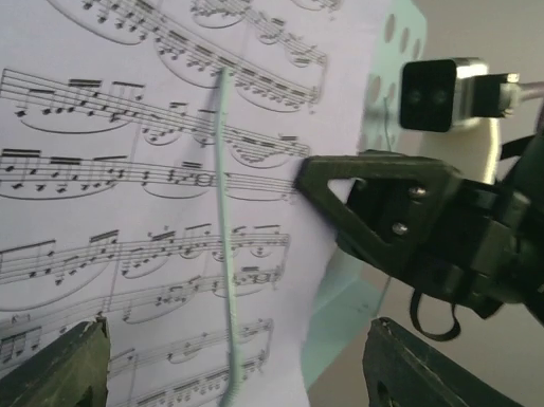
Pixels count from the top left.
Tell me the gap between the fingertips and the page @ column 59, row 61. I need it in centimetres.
~7.9 centimetres

